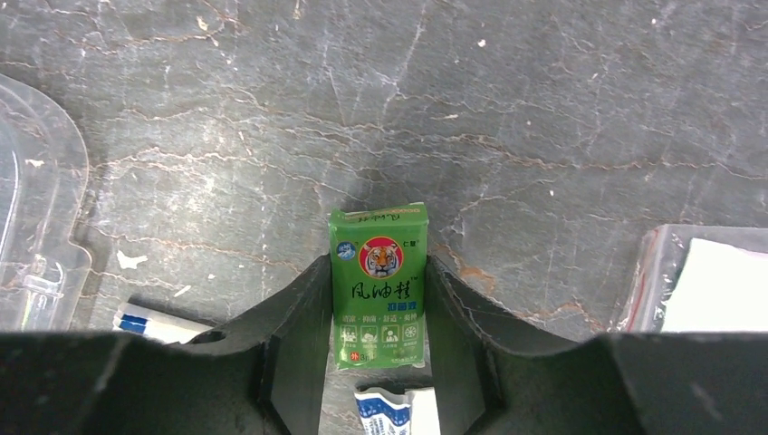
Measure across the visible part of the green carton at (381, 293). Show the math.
Real span ≈ 5.8 cm
Edges: (378, 210), (384, 367)
Apparent span = √((384 - 378)² + (367 - 210)²) = 157 px
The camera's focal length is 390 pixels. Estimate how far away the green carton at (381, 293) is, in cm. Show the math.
Distance from the camera = focal length × real span / apparent span = 390 × 5.8 / 157 = 14.4 cm
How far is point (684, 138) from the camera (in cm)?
15.2
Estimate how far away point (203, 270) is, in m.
0.152
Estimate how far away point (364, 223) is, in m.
0.132
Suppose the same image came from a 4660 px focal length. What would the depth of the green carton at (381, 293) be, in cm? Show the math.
Distance from the camera = focal length × real span / apparent span = 4660 × 5.8 / 157 = 172.2 cm
